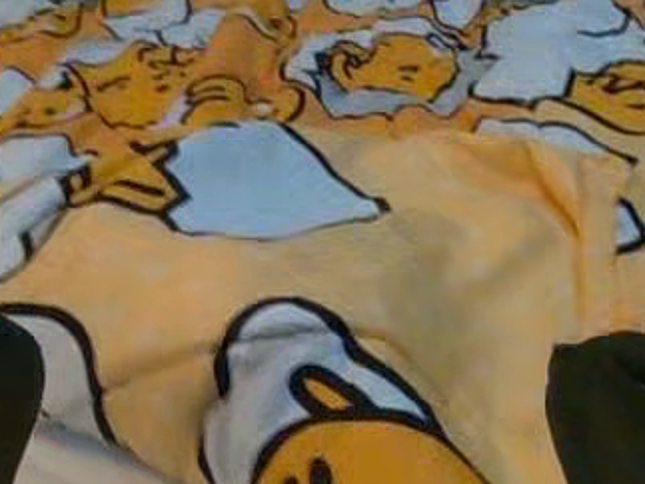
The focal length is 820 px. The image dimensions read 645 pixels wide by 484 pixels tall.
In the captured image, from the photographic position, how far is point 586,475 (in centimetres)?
9.5

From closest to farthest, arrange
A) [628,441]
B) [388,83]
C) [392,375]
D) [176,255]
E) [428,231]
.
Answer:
[628,441]
[392,375]
[176,255]
[428,231]
[388,83]

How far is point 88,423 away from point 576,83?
0.431 m

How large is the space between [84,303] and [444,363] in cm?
14.3

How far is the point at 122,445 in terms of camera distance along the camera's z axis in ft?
1.056

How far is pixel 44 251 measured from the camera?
0.348 metres

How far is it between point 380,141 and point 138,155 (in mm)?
151

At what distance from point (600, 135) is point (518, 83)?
0.103 metres

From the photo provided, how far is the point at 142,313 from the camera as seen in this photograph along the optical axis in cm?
30.7

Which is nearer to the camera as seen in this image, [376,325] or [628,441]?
[628,441]

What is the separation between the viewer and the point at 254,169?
0.407 meters

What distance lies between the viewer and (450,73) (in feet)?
2.150

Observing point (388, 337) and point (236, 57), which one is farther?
point (236, 57)

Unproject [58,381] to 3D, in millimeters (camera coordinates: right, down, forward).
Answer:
(-105, 56, 314)

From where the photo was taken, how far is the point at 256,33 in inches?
29.32

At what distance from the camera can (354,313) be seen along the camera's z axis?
29.9cm

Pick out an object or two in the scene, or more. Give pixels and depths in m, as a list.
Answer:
- blanket (246,185): 0.390 m

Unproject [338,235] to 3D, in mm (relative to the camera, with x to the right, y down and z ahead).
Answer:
(7, -2, 362)
